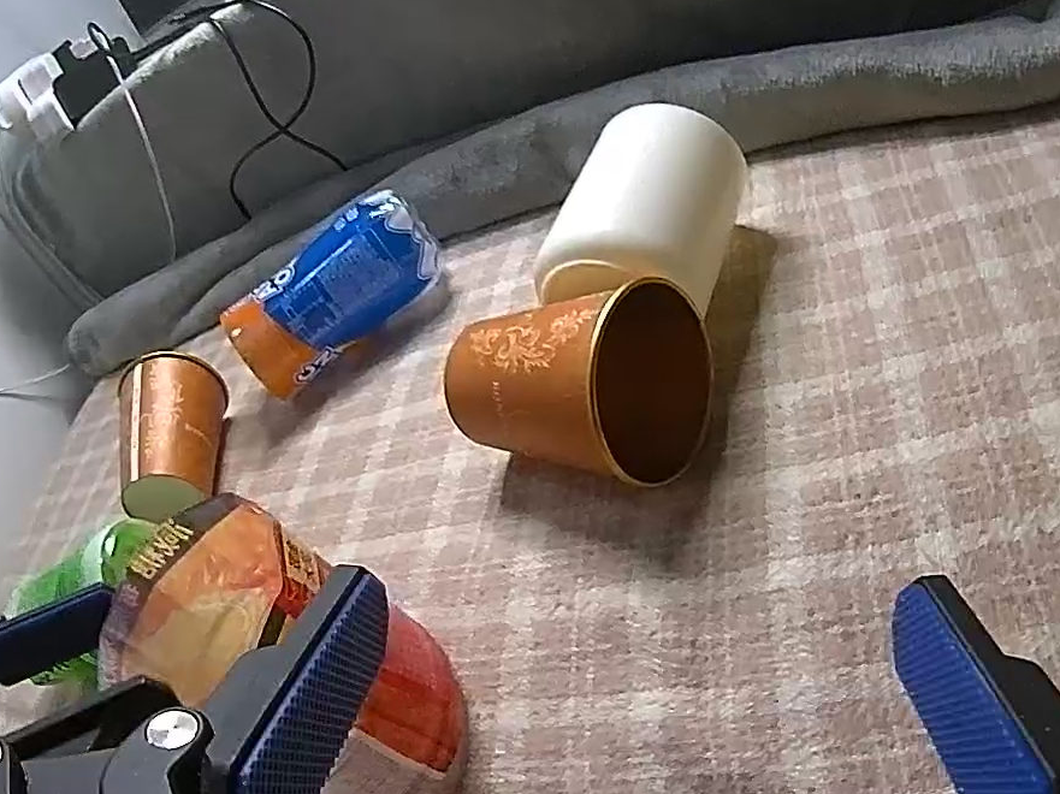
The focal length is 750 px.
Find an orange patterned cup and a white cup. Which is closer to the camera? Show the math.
Orange patterned cup: pixel (558, 390), depth ≈ 23.6 cm
White cup: pixel (652, 200), depth ≈ 28.0 cm
Comparison: 23.6 < 28.0
Answer: orange patterned cup
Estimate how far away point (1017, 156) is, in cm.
31.5
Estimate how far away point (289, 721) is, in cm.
7.6
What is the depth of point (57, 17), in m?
0.559
